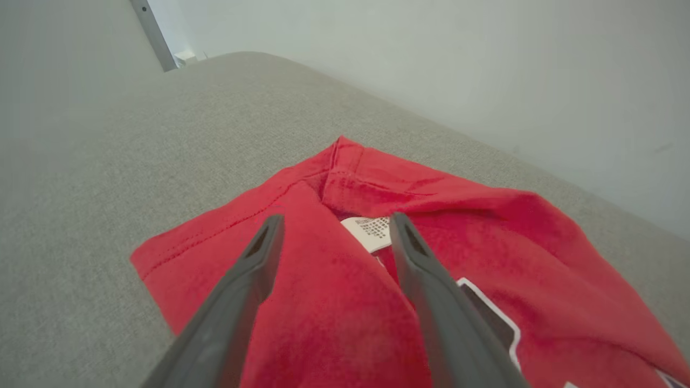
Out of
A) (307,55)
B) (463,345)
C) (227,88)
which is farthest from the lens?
(307,55)

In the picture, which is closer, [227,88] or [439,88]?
[227,88]

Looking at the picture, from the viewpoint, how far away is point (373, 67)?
44.4cm

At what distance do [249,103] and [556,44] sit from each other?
340 millimetres

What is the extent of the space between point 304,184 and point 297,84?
0.202 meters

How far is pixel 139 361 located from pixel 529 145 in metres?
0.444

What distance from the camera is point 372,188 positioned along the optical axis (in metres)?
0.163

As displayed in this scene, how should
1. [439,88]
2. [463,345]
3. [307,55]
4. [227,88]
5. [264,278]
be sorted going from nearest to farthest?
[463,345] → [264,278] → [227,88] → [439,88] → [307,55]

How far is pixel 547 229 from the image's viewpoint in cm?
15.1

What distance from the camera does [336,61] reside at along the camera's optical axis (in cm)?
49.1

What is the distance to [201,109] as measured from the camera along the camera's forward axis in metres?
0.281

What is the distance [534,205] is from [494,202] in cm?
2.2

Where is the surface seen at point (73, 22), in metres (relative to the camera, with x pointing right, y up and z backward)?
(-0.722, 0.503, -0.620)

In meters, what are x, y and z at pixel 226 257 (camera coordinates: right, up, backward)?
(-0.066, -0.023, -0.141)

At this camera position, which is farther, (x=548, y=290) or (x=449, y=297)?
(x=548, y=290)

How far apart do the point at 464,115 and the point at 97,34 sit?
38.45 inches

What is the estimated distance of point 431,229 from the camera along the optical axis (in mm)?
161

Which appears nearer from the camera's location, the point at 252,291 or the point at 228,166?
the point at 252,291

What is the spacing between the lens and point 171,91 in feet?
1.063

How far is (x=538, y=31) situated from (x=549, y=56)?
30 millimetres

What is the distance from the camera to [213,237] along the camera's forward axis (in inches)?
5.94

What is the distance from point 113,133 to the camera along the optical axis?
26.3 centimetres

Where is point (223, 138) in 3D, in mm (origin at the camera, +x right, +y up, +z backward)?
(-114, 70, -238)
